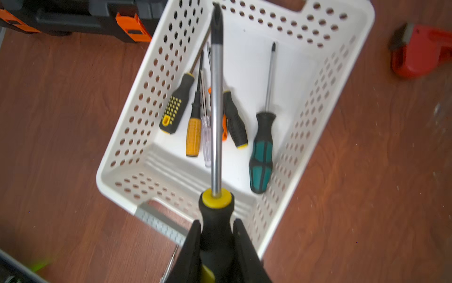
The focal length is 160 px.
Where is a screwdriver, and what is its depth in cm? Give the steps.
Location: (193, 131)
Edge pixels: (191, 156), (201, 51)
Span in the image = sqrt((201 - 191)**2 + (156 - 51)**2) = 105 px
True span ~ 15.7 cm
Distance = focal length * true span / span in the image = 160 * 15.7 / 105 = 23.9 cm
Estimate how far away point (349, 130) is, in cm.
22.9
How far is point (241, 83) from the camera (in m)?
0.249
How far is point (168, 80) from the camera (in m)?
0.239
